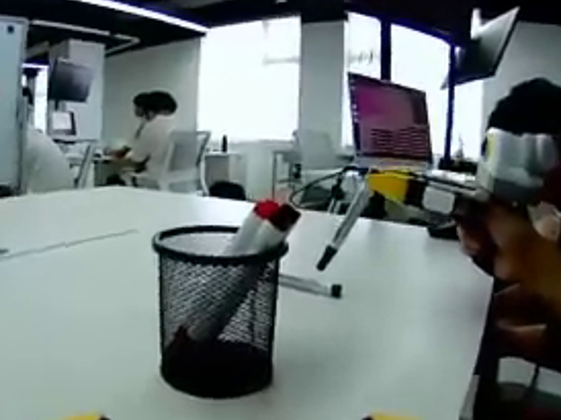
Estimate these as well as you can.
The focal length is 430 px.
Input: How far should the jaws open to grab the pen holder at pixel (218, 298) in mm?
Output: Approximately 74 mm.
